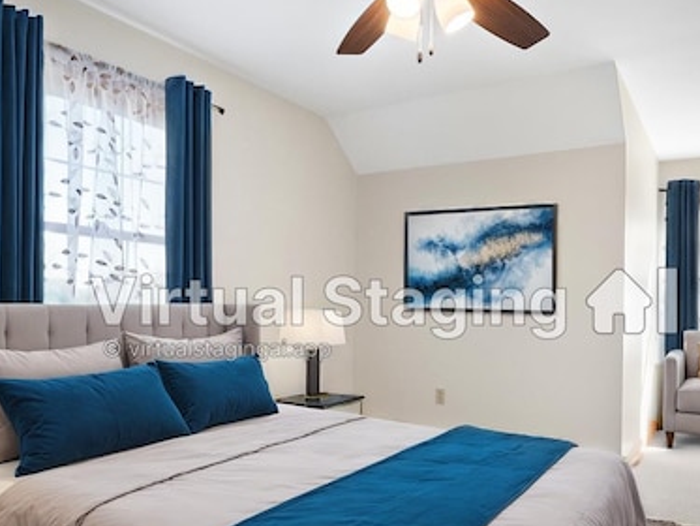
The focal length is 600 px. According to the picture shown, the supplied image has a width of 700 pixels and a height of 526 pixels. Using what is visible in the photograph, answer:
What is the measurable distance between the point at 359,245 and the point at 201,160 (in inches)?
75.0

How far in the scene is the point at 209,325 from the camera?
3.66 metres

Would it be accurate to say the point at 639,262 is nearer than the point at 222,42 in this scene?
No

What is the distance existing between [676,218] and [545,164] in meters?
2.17

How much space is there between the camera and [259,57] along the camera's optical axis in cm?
382

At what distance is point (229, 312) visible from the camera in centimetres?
381

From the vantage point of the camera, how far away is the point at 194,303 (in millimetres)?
3651

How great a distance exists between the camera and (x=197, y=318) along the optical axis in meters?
3.57

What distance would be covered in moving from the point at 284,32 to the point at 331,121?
5.16 ft

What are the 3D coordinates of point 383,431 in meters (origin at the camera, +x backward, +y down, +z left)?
(-2.83, 0.82, -0.17)

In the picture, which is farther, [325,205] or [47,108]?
[325,205]

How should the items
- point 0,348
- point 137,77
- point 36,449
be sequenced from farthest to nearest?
point 137,77 > point 0,348 > point 36,449

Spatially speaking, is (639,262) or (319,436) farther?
(639,262)

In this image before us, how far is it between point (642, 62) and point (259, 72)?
240 centimetres

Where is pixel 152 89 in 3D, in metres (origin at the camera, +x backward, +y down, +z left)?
(-3.56, -0.97, 1.11)

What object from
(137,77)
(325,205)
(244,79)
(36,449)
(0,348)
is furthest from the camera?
(325,205)

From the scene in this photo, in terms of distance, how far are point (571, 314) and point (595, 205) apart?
2.59ft

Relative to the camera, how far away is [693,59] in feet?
11.5

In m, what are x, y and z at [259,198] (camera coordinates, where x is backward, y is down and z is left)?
(-4.29, -0.44, 0.62)

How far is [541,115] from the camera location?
13.7 ft

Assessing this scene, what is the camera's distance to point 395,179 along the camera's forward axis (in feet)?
16.8

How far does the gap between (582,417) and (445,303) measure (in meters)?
1.37

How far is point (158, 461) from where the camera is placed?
7.56 feet
